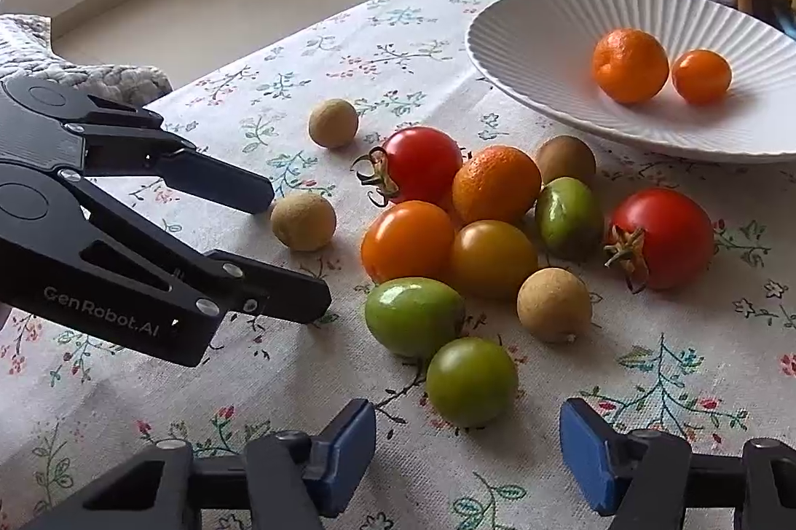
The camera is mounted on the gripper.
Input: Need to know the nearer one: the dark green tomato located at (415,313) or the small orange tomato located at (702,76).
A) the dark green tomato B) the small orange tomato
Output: A
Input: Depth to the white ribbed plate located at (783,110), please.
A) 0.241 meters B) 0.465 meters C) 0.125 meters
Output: A
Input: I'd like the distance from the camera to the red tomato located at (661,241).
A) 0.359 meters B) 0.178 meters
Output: B
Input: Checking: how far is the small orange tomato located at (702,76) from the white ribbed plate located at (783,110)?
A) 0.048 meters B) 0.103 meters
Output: A
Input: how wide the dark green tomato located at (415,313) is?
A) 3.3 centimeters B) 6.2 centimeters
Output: A
